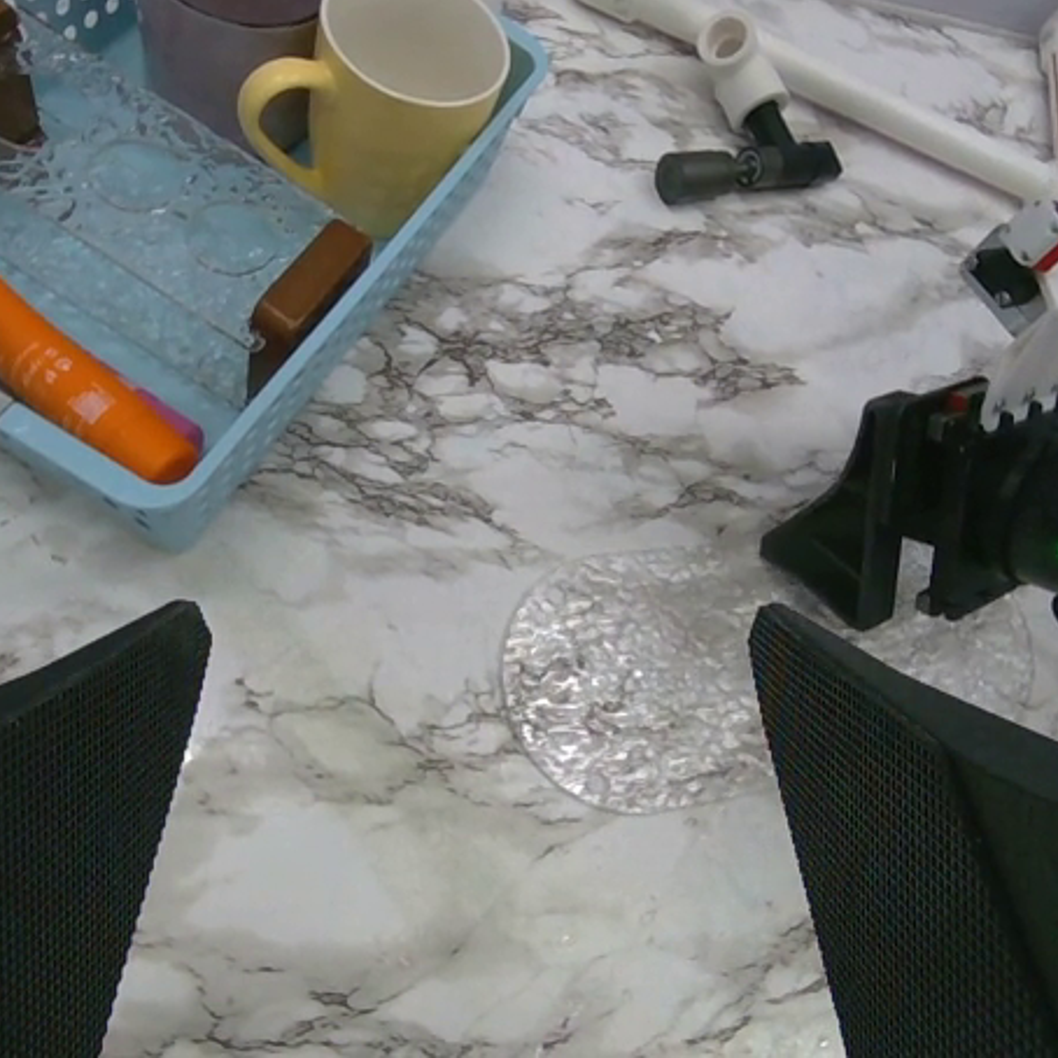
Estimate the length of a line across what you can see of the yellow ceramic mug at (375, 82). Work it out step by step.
Real size ≈ 7.4 cm
Edge pixels: (318, 38), (465, 153)
Size in pixels = √((465 − 318)² + (153 − 38)²) = 187 px
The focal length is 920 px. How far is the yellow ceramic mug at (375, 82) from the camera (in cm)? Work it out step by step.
Distance from the camera = focal length × real size / size in pixels = 920 × 7.4 / 187 = 36.4 cm
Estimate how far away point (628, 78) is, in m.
0.565
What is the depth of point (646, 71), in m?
0.573
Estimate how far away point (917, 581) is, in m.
0.482
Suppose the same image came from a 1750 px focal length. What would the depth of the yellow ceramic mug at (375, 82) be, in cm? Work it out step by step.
Distance from the camera = focal length × real size / size in pixels = 1750 × 7.4 / 187 = 69.3 cm
